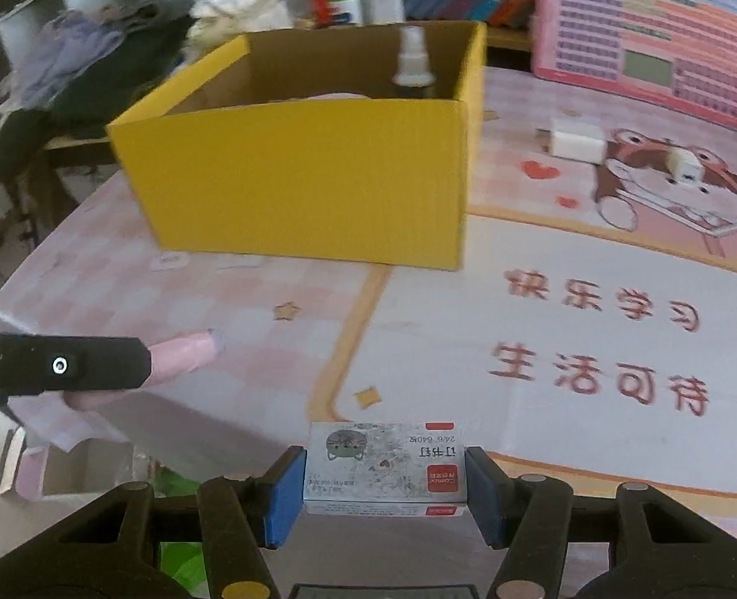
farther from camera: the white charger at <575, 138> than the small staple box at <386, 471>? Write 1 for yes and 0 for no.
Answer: 1
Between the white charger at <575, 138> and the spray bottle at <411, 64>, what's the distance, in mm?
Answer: 163 millimetres
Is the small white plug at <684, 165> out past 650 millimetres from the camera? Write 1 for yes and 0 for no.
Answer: 0
